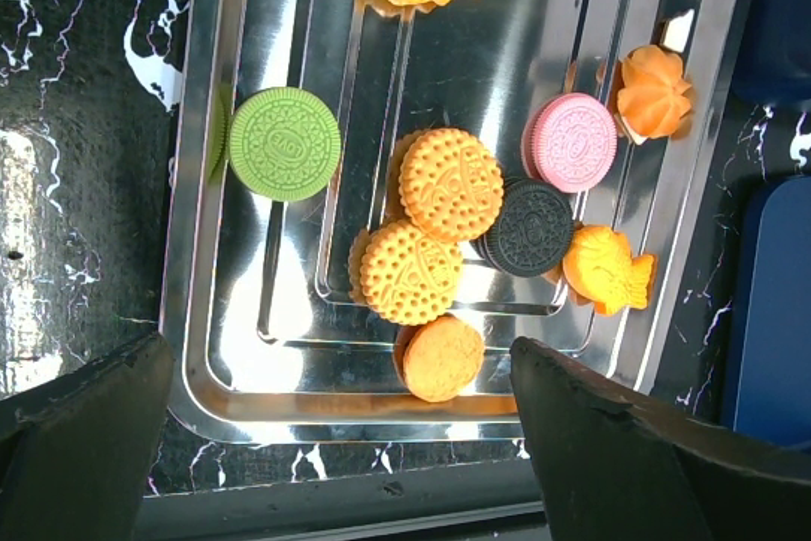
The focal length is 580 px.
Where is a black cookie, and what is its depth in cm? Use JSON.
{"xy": [526, 242], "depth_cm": 26.5}
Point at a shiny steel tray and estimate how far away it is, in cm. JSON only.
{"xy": [284, 362], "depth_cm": 25.8}
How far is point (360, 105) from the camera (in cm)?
24.3
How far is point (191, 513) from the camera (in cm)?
27.9
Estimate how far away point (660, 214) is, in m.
0.300
